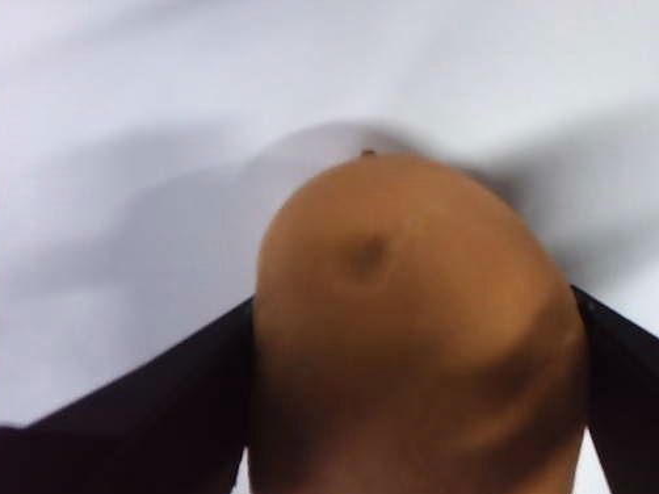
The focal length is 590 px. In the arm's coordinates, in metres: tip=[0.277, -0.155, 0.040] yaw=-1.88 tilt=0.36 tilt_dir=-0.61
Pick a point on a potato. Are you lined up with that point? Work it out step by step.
Potato: at (415, 333)
Spot straight below the gripper: (417, 309)
Error right in the picture ≈ -0.005 m
Error up in the picture ≈ 0.007 m (measured parallel to the ground, though from here the point appears below the landing spot)
Picture right, in the arm's axes = (cos(yaw), sin(yaw)) = (cos(-1.88), sin(-1.88)) = (-0.304, -0.953)
Picture up, in the arm's axes = (-sin(yaw), cos(yaw)) = (0.953, -0.304)
Move = error right * picture right + error up * picture up = -0.005 * (-0.304, -0.953) + 0.007 * (0.953, -0.304) = (0.008, 0.003) m
Goal = tip + move = (0.277, -0.155) + (0.008, 0.003) = (0.285, -0.152) m
Length of the move = sqrt(0.008^2 + 0.003^2) = 0.009 m
Lined up (within 0.02 m)? 0.009 < 0.02, so yes
